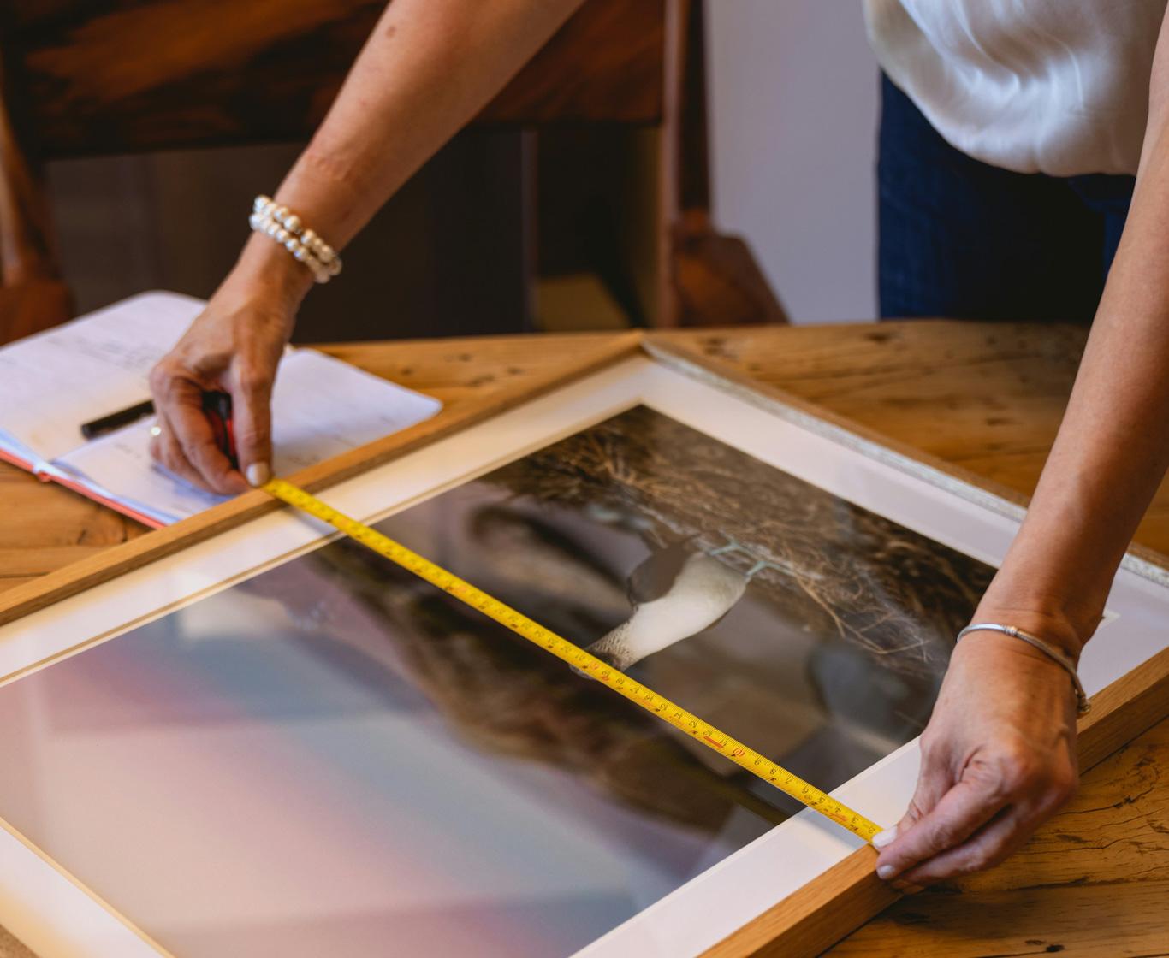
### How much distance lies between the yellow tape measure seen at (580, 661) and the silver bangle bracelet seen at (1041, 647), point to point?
23.2 centimeters

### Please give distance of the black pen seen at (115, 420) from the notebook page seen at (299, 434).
11.7 centimeters

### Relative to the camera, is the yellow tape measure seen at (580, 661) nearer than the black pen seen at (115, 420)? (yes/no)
yes

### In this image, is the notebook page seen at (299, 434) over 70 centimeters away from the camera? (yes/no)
yes

